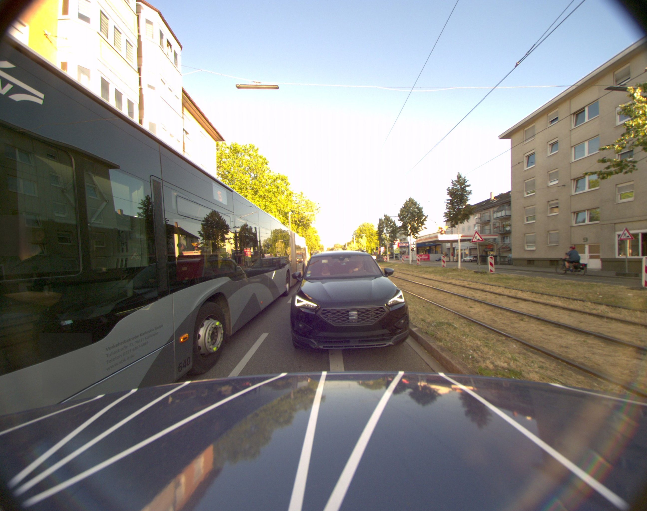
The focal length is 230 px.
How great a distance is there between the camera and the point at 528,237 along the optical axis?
23.0m

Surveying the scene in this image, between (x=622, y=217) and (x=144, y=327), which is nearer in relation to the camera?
(x=144, y=327)

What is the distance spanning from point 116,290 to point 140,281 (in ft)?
0.59

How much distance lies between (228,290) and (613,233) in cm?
2551

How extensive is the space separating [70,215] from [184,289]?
1.56m

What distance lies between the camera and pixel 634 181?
49.2 ft

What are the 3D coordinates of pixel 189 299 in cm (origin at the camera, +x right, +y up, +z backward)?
(-160, -49, -269)

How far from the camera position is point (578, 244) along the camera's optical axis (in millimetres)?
18421

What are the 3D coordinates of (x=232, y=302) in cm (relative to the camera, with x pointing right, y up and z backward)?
(-157, -75, -387)

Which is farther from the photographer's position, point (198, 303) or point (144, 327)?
point (198, 303)

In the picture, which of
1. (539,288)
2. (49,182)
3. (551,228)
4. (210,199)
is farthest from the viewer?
(551,228)

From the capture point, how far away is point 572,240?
18885 mm

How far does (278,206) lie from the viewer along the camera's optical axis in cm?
3496

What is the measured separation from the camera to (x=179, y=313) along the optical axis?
8.10ft

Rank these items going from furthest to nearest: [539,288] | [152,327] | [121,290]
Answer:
[539,288] → [152,327] → [121,290]

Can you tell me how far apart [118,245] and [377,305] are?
2.92 meters

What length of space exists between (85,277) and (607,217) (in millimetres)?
26950

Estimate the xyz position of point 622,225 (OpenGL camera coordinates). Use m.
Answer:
(20.55, 2.23, -15.70)

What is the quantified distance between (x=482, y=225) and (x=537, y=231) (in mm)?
34106

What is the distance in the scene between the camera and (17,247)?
129 cm

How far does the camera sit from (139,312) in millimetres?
1953

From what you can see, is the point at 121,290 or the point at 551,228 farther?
the point at 551,228

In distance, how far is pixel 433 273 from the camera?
1819 centimetres
